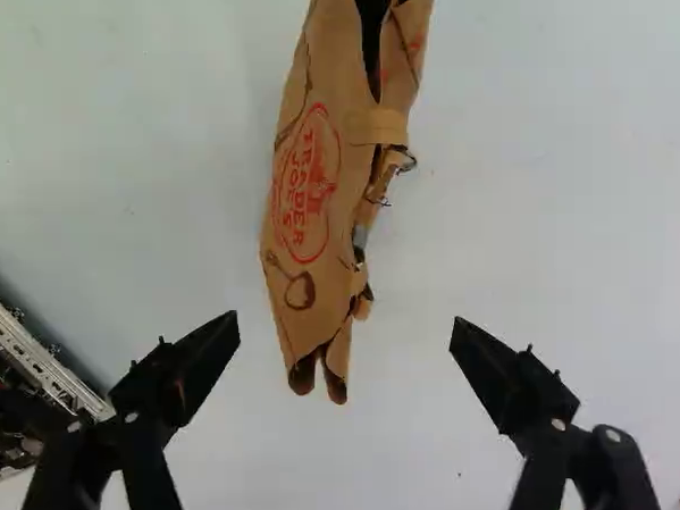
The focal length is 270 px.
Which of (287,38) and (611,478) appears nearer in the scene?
(611,478)

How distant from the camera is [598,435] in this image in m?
0.098

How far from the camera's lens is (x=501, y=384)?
0.405 ft

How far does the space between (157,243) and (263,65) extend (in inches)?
14.85

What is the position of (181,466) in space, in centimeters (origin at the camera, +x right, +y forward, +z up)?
(-44.5, 73.7, -59.0)

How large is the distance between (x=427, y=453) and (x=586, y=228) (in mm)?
707

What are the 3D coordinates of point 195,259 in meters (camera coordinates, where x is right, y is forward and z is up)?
(-0.288, 0.545, -0.009)

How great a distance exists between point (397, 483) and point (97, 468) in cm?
96.0

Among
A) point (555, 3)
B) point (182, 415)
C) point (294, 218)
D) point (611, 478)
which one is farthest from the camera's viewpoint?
point (555, 3)

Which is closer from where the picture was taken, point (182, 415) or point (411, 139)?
point (182, 415)

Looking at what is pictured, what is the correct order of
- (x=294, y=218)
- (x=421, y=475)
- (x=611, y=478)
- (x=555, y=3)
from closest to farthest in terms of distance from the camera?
(x=611, y=478) < (x=294, y=218) < (x=555, y=3) < (x=421, y=475)

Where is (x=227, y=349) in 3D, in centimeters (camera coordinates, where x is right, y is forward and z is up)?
(-7.3, 17.4, -6.1)

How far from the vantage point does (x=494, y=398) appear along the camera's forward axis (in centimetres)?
12.8

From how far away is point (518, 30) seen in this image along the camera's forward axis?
1.405 feet

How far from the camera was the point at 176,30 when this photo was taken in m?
0.421

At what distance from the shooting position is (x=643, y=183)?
0.514m

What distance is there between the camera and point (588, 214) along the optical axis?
53.3 cm

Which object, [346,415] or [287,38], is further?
[346,415]

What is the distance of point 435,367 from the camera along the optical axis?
65.2 cm

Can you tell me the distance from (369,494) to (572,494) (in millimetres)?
716

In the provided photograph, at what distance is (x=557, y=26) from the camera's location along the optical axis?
42.7 centimetres

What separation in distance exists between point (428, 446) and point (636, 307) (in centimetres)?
63.1

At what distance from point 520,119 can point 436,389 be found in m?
0.616
